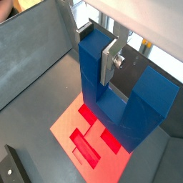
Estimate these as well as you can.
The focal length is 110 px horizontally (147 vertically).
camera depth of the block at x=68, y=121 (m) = 0.375
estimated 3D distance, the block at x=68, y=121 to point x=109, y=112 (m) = 0.240
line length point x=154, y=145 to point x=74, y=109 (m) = 0.302
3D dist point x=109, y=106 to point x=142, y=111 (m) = 0.067
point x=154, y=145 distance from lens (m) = 0.395
